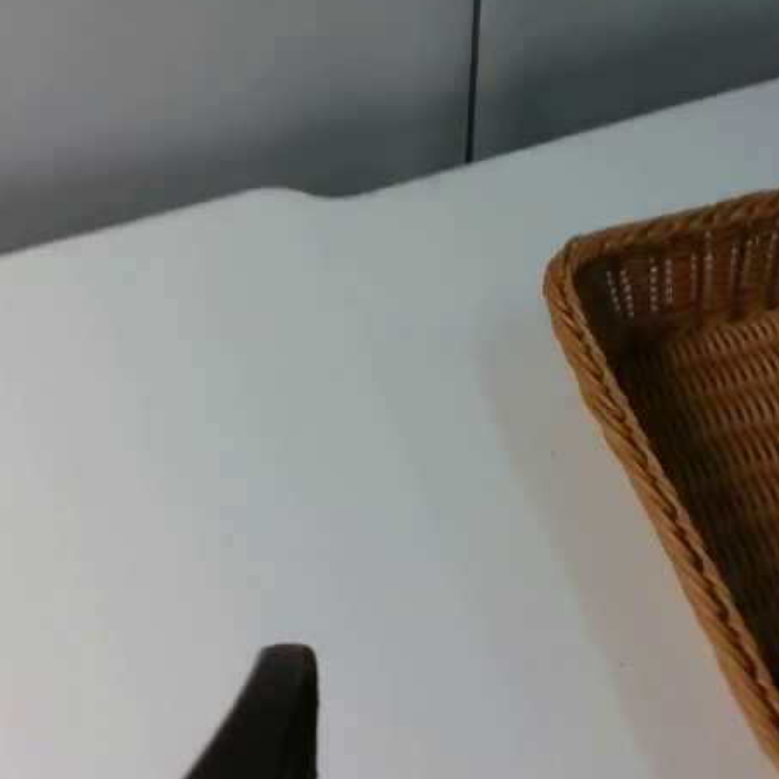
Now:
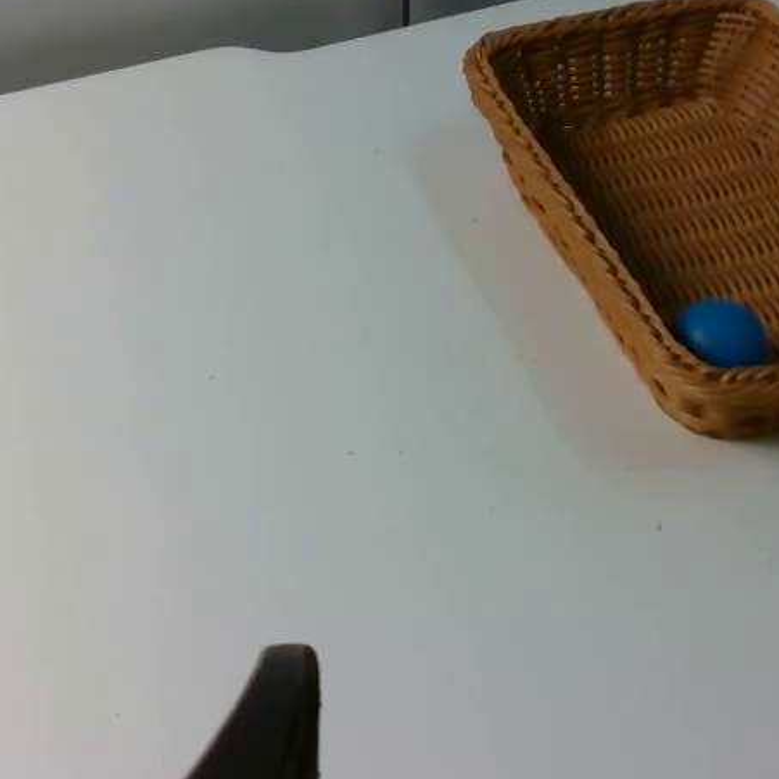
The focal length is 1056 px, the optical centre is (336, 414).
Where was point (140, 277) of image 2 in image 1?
[171, 521]
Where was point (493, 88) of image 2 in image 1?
[576, 324]
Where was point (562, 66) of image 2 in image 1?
[656, 269]
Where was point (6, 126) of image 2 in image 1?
[22, 294]
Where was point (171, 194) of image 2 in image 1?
[206, 400]
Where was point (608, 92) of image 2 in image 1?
[708, 294]
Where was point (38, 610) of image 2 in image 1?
out of view
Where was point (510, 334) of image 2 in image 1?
[591, 628]
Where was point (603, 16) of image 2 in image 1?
[708, 215]
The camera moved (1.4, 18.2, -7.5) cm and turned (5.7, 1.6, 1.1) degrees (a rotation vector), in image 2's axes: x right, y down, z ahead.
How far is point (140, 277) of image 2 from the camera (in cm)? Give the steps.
Match in image 1: (171, 521)
Lens distortion: small
With the camera's turn undone = (171, 521) rotated by (-5.7, -1.6, -1.1) degrees = (141, 633)
Parallax in y = 633 - 277 = 356 px
Pixels from centre = 633 - 414 = 219 px
Depth = (focal length * move down - pixels from centre * move ahead) / parallax = (1056 * 18.2 - 219 * (-7.5)) / 356 = (19219.2 - (-1642.5)) / 356 = 20861.7 / 356 = 58.6 cm
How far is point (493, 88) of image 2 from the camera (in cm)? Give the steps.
Match in image 1: (576, 324)
Lens distortion: small
With the camera's turn undone = (576, 324) rotated by (-5.7, -1.6, -1.1) degrees = (544, 425)
Parallax in y = 425 - 88 = 337 px
Pixels from centre = 425 - 414 = 11 px
Depth = (focal length * move down - pixels from centre * move ahead) / parallax = (1056 * 18.2 - 11 * (-7.5)) / 337 = (19219.2 - (-82.5)) / 337 = 19301.7 / 337 = 57.3 cm
